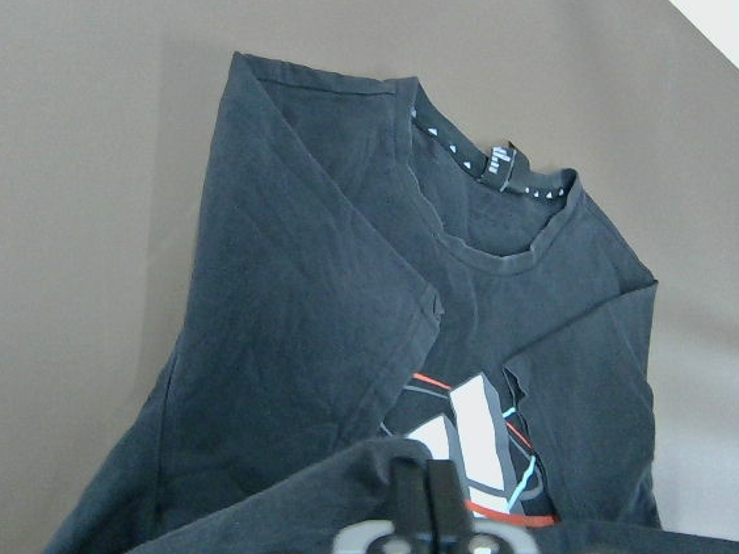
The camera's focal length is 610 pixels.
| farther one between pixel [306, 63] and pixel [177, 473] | pixel [306, 63] |
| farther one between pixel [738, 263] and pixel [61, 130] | pixel [738, 263] |
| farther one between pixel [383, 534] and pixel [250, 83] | pixel [250, 83] |
